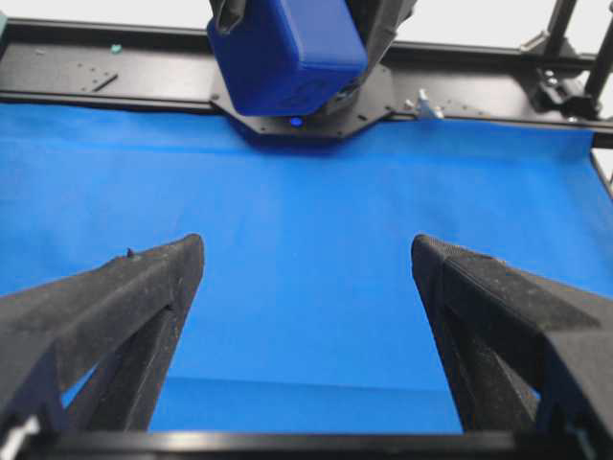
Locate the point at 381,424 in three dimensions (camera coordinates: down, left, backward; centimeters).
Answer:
(13.4, -5.8, -41.3)

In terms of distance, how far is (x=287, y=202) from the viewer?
1.813 ft

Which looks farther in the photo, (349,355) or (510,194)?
(510,194)

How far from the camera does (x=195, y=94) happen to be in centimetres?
67.2

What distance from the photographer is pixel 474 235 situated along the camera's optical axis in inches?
21.13

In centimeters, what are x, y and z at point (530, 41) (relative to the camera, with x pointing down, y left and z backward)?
(-22.6, -28.6, -74.2)

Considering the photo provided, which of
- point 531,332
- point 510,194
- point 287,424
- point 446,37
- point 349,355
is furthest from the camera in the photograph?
point 446,37

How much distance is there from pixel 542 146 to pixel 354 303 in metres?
0.279

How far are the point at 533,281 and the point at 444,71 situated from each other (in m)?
0.663

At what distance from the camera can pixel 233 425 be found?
407 millimetres

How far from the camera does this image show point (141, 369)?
0.436ft

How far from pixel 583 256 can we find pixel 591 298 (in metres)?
0.462

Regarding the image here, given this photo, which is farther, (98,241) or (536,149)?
(536,149)

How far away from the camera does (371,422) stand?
16.30 inches

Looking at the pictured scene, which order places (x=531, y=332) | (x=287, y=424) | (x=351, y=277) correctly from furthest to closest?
(x=351, y=277) > (x=287, y=424) > (x=531, y=332)

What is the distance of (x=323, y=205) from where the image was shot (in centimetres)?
55.3

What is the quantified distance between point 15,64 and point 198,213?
338mm

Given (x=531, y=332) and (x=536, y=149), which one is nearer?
(x=531, y=332)

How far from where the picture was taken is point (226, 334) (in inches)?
17.97

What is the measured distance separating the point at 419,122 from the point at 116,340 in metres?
0.538

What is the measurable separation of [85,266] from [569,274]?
0.398m

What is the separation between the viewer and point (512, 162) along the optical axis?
0.610 meters

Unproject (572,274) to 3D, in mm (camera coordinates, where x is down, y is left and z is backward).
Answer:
(40, -231, -509)
